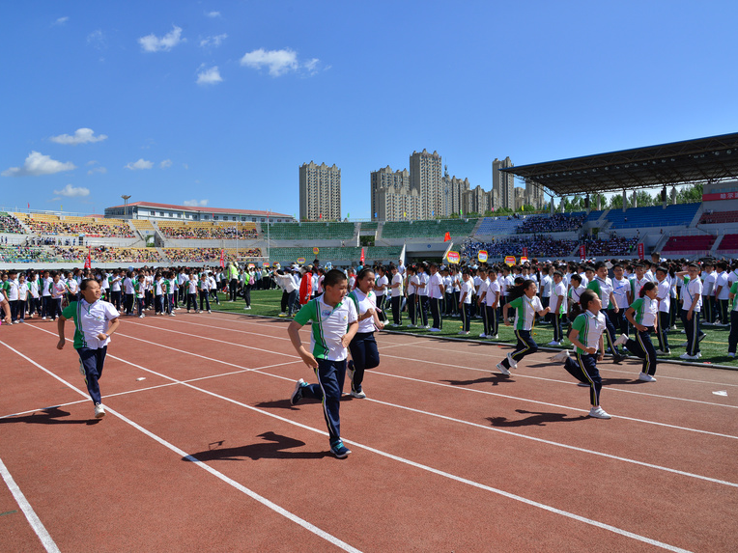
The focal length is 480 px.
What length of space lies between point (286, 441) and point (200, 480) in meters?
1.25

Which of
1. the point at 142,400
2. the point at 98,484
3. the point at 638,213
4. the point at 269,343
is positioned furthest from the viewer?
the point at 638,213

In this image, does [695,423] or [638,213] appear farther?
[638,213]

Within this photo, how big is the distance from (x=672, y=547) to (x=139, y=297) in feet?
68.7

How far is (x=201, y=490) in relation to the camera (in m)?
4.51

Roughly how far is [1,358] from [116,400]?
5910mm

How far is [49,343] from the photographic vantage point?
1343cm

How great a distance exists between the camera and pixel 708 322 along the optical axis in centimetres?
1581

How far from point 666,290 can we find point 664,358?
4.82 feet

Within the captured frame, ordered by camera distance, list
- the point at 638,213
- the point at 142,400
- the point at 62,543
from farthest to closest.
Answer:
the point at 638,213 → the point at 142,400 → the point at 62,543

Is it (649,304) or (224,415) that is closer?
(224,415)

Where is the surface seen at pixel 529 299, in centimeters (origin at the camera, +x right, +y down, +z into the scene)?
(292, 42, 874)

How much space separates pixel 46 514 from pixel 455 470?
377 cm

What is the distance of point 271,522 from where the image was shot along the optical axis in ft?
12.9

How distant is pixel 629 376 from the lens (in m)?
9.10

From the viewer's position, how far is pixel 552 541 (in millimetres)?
3659

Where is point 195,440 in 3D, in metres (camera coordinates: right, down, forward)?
(-2.11, 2.00, 5.79)

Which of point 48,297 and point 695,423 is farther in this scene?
point 48,297

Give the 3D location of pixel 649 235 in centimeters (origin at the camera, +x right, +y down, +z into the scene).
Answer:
(2636, -380, 4536)

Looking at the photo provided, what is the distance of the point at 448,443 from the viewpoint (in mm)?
5689

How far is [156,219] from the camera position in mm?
71917

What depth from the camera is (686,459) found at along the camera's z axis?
5.18 meters

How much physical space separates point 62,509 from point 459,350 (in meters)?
9.19
